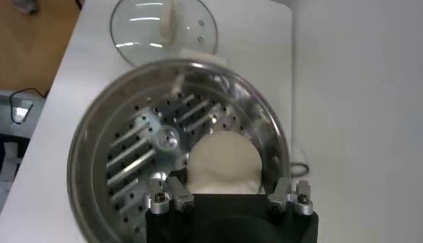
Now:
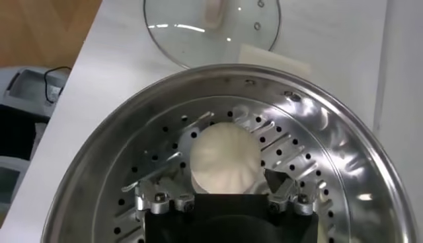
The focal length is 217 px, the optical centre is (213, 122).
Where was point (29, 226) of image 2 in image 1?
[27, 206]
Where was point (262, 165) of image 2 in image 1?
[204, 125]
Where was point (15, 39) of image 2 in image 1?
out of view
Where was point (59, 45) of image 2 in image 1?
[20, 69]
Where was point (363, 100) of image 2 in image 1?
[283, 88]
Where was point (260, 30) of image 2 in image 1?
[202, 42]
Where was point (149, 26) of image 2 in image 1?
[117, 44]
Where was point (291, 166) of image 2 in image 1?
[224, 125]
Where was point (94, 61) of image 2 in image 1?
[73, 72]
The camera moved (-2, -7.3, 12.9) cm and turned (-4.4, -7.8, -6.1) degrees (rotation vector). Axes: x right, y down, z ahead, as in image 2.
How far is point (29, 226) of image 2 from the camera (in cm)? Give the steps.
Match in image 1: (27, 206)
Lens distortion: small
With the camera's turn undone = (27, 206) rotated by (4.4, 7.8, 6.1) degrees = (70, 164)
Shift in y = 164 − 226 = -62 px
Pixels from centre = 164 − 122 = 42 px
Depth = (focal length × move down − pixels from centre × move ahead) / shift = (217 × (-7.3) − 42 × 12.9) / (-62) = (-1584.1 − 541.8) / (-62) = -2125.9 / (-62) = 34.3 cm
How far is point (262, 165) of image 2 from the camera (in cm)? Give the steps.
Match in image 1: (204, 125)
Lens distortion: small
With the camera's turn undone = (204, 125) rotated by (4.4, 7.8, 6.1) degrees = (234, 109)
Shift in y = 109 − 165 = -56 px
Pixels from centre = 109 − 122 = -13 px
Depth = (focal length × move down − pixels from centre × move ahead) / shift = (217 × (-7.3) − (-13) × 12.9) / (-56) = (-1584.1 − (-167.7)) / (-56) = -1416.4 / (-56) = 25.3 cm
